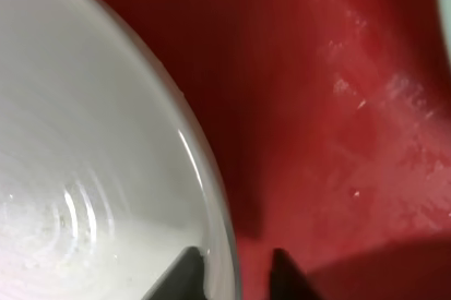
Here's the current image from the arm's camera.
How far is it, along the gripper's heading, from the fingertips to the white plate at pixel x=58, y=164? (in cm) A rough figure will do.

2

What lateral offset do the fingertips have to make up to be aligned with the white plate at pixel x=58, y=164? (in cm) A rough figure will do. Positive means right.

-5

